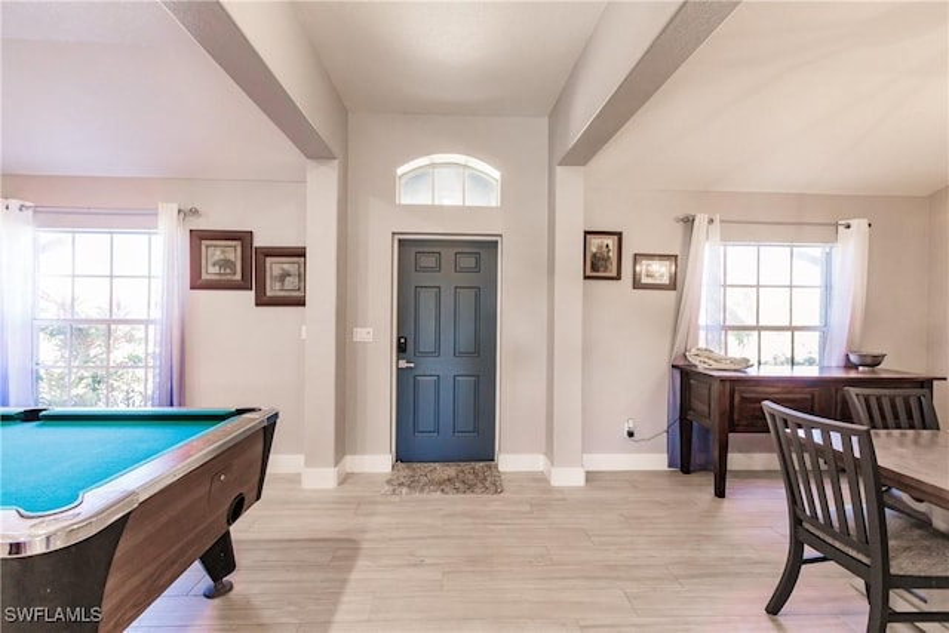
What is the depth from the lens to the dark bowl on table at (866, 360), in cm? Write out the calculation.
Edge pixels: (846, 358), (885, 359)
Real size across the view ≈ 31.1 cm
Size in pixels = √((885 - 846)² + (359 - 358)²) = 39 px
Focal length ≈ 430 px
Depth = focal length · real size / size in pixels = 430 · 31.1 / 39 = 342.9 cm
